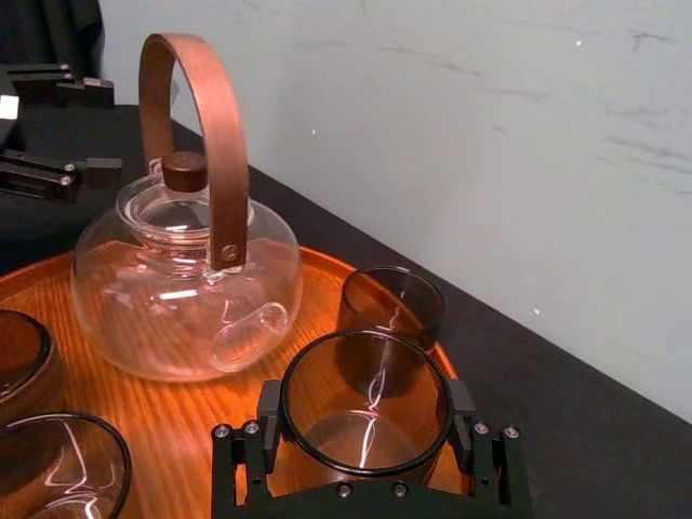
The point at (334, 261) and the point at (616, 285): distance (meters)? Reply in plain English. The distance from the point at (334, 261) to the point at (616, 285) is 0.220 m.
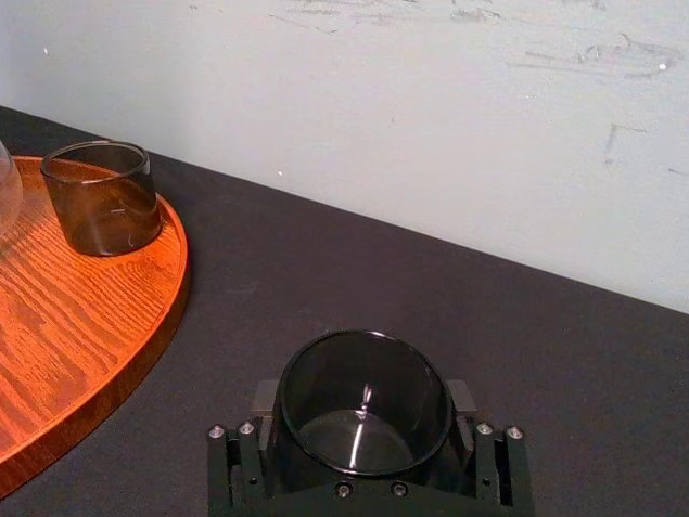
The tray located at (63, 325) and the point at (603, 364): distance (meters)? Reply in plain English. The distance from the tray located at (63, 325) to the point at (603, 364) is 0.326 m.
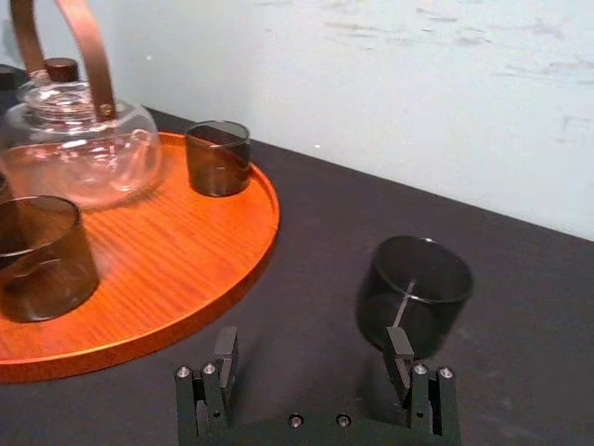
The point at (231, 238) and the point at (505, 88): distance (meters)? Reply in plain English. The distance from the point at (231, 238) to the point at (505, 88) is 0.311 m.
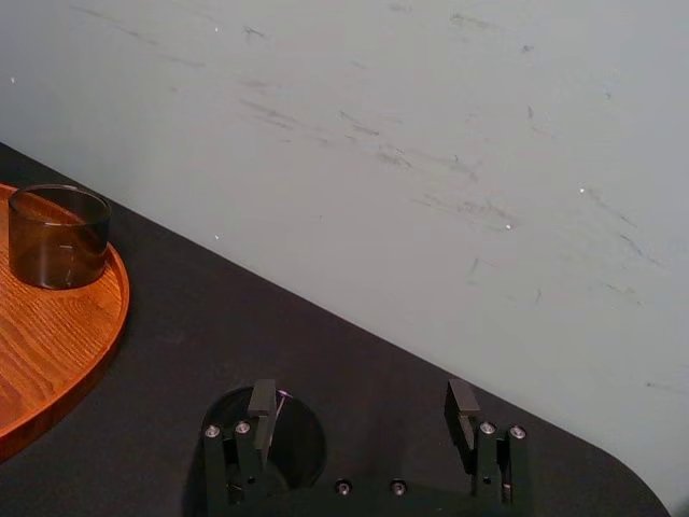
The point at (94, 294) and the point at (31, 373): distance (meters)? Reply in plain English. The distance from the point at (94, 294) to the point at (31, 373) is 0.089 m.
